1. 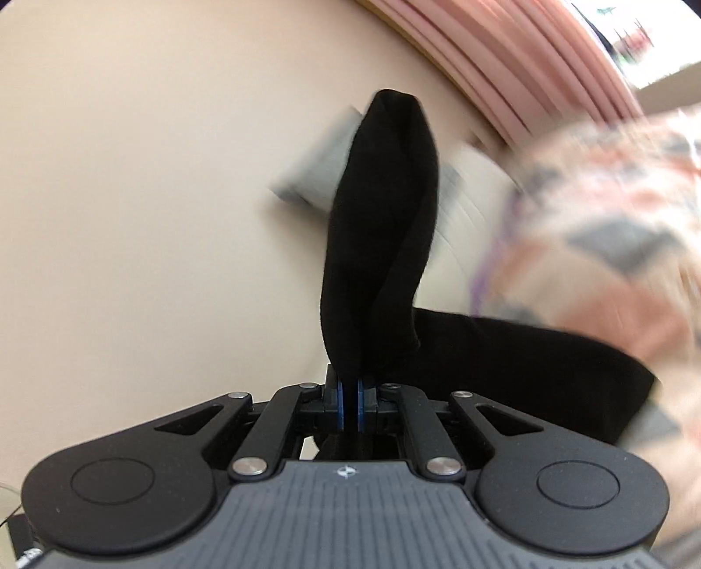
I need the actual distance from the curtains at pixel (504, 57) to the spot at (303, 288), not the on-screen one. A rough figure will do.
Around 1217 millimetres, point to point.
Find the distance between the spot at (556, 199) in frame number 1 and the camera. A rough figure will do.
Maybe 538 millimetres.
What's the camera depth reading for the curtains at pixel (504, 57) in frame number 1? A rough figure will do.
Around 951 millimetres.
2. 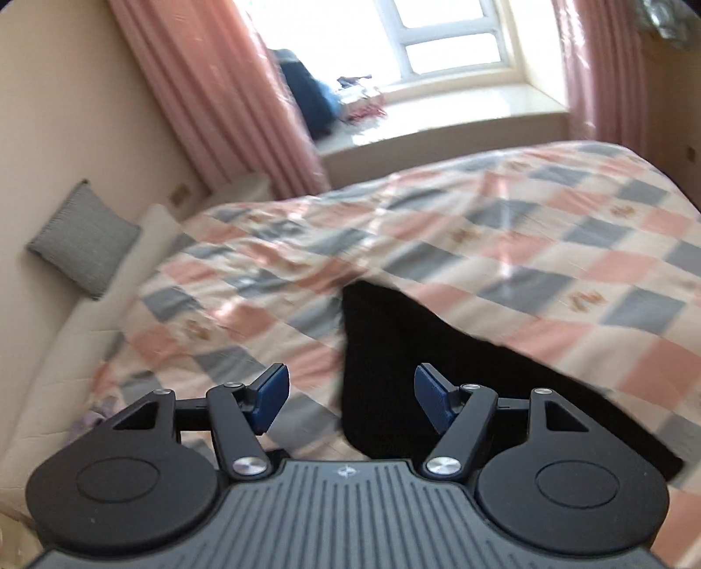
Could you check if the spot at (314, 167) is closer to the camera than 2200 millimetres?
yep
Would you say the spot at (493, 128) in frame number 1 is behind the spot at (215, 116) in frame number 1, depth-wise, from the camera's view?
yep
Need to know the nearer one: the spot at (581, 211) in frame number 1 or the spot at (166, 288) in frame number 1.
The spot at (581, 211) in frame number 1, I think.
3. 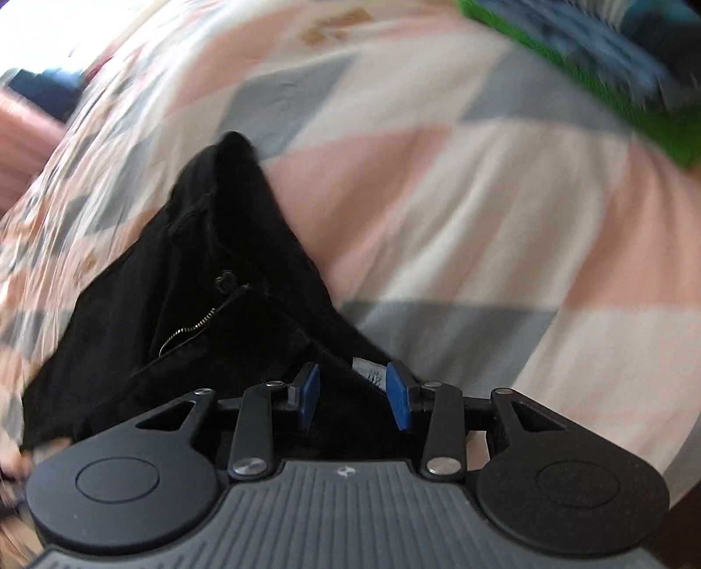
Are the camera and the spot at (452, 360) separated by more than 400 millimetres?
nope
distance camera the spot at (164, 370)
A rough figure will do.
It's roughly 178 millimetres from the lens.
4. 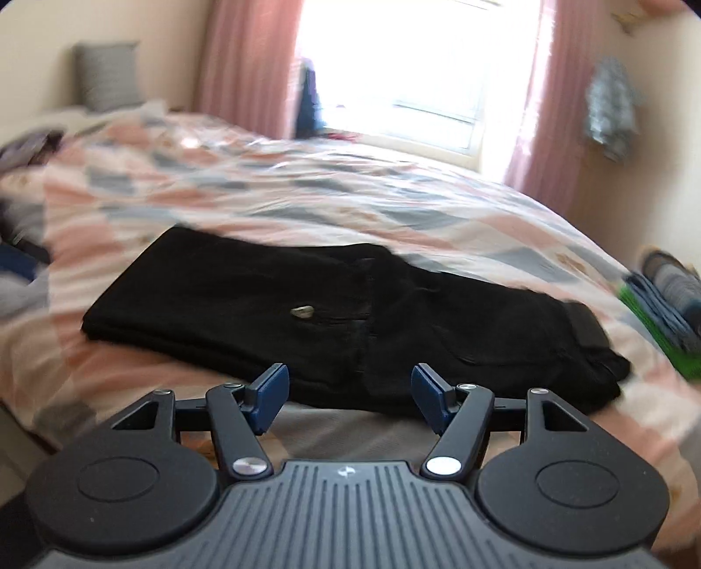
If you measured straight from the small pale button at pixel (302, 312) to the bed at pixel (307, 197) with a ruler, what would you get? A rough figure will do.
It's about 430 millimetres.
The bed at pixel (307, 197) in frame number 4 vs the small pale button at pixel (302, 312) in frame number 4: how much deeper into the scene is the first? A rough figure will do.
Close to 365 millimetres.
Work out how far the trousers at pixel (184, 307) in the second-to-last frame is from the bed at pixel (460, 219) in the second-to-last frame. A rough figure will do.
About 189 millimetres, straight-line.
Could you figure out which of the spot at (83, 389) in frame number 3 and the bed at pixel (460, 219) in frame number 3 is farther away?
That's the spot at (83, 389) in frame number 3.
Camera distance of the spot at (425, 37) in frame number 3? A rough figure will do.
Roughly 222 millimetres.
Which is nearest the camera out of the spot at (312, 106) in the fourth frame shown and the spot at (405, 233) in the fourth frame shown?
Pretty sure it's the spot at (405, 233) in the fourth frame shown.
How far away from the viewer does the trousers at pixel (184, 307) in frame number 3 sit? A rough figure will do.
Its depth is about 209 millimetres.
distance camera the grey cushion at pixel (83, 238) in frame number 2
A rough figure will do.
The grey cushion at pixel (83, 238) in frame number 2 sits about 1029 millimetres away.
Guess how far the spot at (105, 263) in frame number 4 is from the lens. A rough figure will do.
About 326 millimetres.
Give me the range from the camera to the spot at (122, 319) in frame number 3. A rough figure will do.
Approximately 273 millimetres.
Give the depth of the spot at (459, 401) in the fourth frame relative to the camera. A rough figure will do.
Maybe 93 millimetres.
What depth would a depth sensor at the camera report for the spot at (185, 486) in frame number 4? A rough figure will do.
Looks like 47 millimetres.
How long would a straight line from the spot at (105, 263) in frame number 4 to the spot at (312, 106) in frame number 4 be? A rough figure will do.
About 1775 millimetres.
